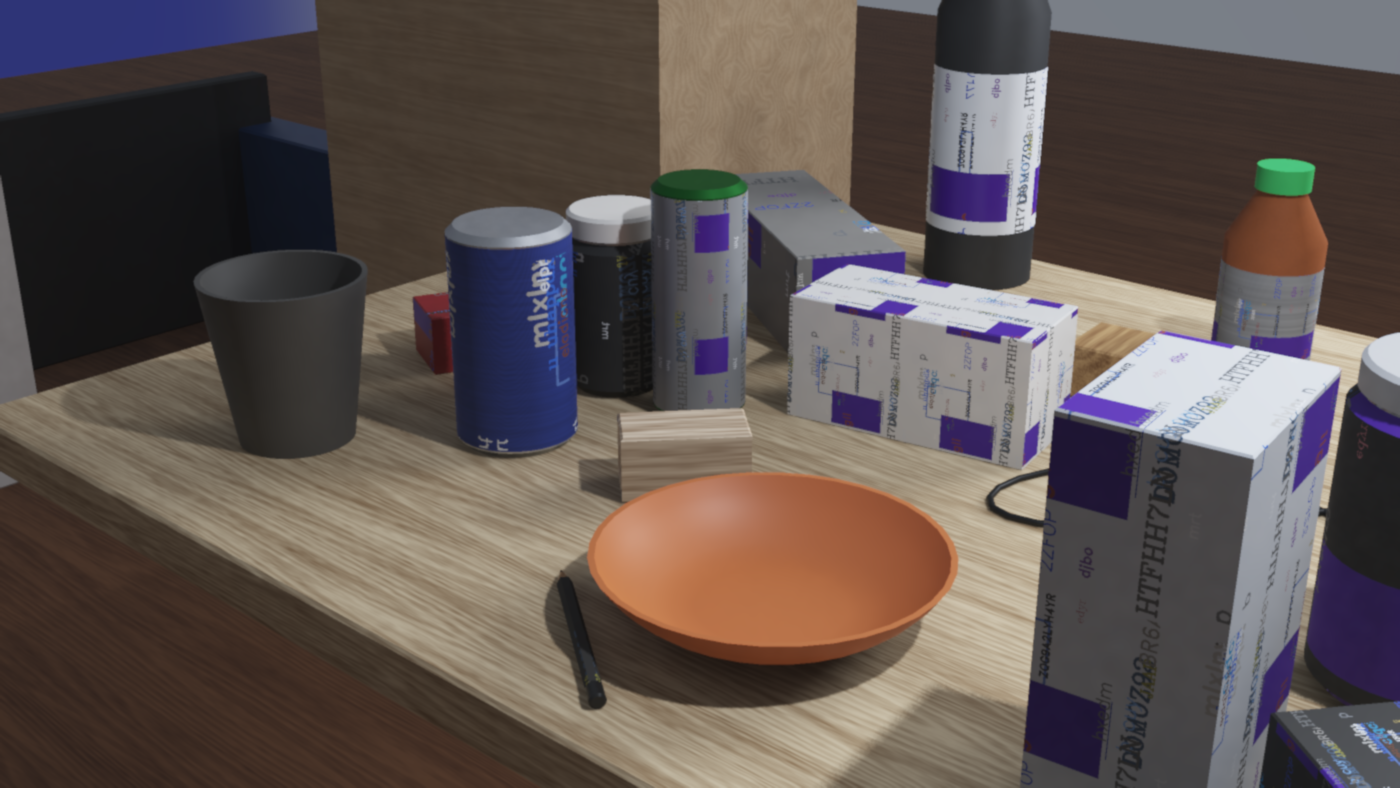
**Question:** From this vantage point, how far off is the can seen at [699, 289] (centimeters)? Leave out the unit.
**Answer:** 86.9

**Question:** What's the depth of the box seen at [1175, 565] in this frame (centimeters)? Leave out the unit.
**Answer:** 48.8

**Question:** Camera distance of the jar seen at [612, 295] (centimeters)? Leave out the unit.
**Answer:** 90.6

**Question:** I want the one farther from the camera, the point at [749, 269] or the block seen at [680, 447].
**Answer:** point at [749, 269]

